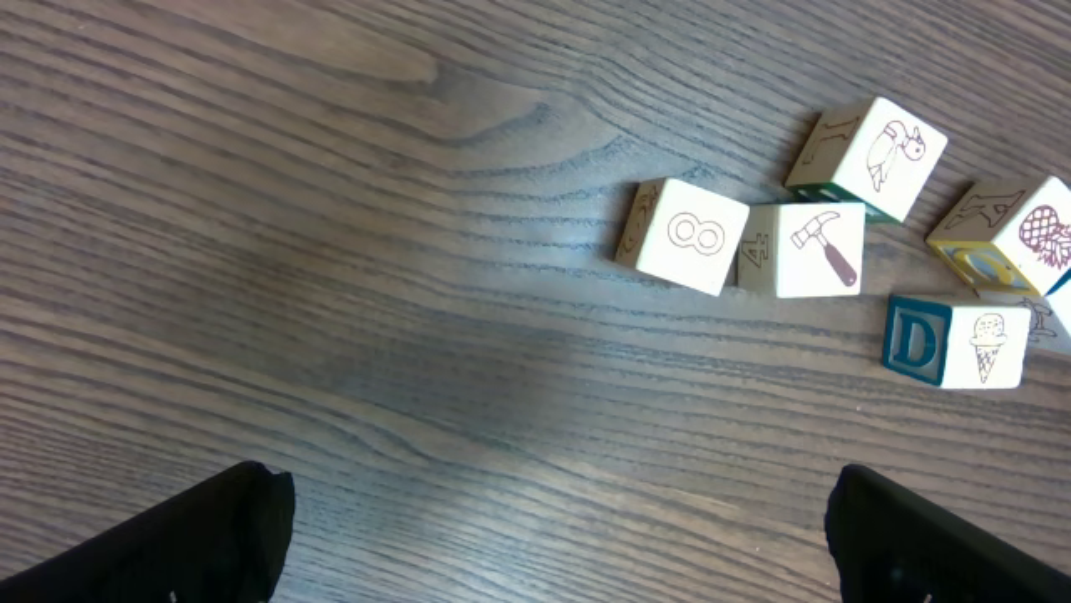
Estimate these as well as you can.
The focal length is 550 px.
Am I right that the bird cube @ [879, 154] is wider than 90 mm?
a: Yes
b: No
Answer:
b
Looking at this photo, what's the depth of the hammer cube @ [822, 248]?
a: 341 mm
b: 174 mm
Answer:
b
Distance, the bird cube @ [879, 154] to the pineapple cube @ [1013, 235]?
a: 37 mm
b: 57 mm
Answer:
b
